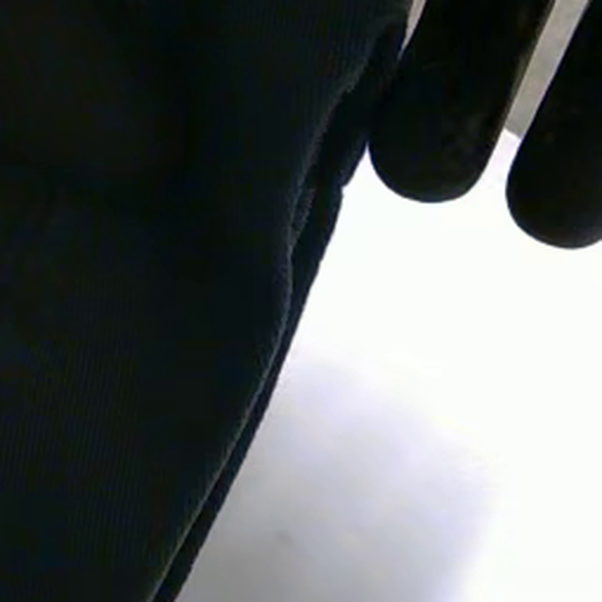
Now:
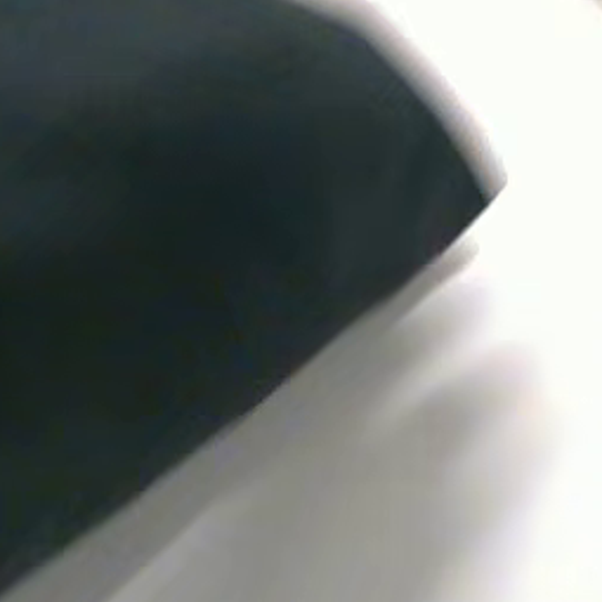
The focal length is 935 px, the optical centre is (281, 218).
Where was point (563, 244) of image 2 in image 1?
[400, 327]
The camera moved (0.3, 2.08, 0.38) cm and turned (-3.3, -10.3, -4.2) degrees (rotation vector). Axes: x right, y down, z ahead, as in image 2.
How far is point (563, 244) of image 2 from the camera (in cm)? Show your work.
Match in image 1: (400, 327)
Lens distortion: small
With the camera's turn undone = (400, 327) rotated by (3.3, 10.3, 4.2) degrees = (569, 291)
Shift in y = 291 - 244 = 47 px
Pixels from centre = 291 - 218 = 73 px
Depth = (focal length × move down - pixels from centre × move ahead) / shift = (935 × 2.08 - 73 × 0.38) / 47 = (1944.8 - 27.74) / 47 = 1917.06 / 47 = 40.8 cm
